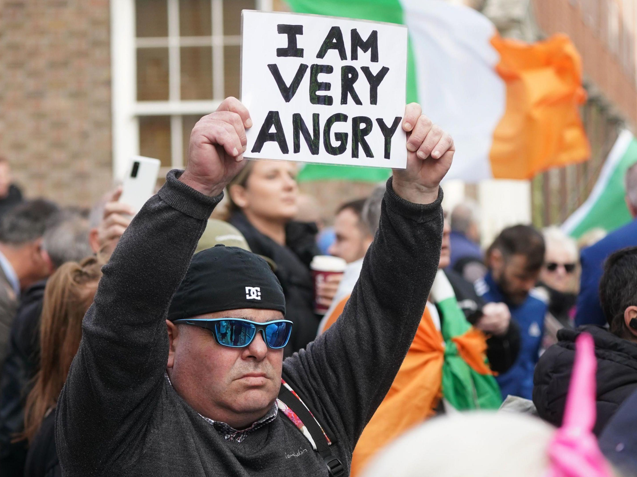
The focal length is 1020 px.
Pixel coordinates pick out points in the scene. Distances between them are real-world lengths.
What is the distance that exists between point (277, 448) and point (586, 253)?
302 cm

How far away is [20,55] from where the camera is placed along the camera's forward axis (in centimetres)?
1008

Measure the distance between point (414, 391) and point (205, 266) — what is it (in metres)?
1.71

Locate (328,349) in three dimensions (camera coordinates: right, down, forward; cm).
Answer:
(3, 32, 294)

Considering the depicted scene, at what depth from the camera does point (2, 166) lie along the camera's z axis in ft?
30.1

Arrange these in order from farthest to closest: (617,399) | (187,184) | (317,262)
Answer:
(317,262) → (617,399) → (187,184)

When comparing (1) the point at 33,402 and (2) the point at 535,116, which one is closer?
(1) the point at 33,402

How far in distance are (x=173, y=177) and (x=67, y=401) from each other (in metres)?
0.60

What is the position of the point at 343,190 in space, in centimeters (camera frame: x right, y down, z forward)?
(24, -46, 988)

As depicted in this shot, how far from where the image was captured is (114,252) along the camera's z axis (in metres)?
2.38

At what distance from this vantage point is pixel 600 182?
7.62m

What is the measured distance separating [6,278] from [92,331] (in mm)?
3241

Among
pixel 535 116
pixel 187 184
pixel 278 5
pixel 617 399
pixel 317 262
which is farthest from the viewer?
pixel 278 5

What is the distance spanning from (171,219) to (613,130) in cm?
2645

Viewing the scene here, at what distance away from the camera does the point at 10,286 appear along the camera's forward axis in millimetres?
5385

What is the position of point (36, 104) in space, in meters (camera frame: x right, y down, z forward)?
(-2.73, -1.30, 10.04)

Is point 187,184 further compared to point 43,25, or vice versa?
point 43,25

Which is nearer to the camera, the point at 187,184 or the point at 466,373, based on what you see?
the point at 187,184

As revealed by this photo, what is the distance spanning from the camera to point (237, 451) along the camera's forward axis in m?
2.60

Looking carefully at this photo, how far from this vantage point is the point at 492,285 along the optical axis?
6.38m

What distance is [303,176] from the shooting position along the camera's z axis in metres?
7.16

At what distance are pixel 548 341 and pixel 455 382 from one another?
108 inches

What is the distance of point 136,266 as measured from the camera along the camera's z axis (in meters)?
2.32
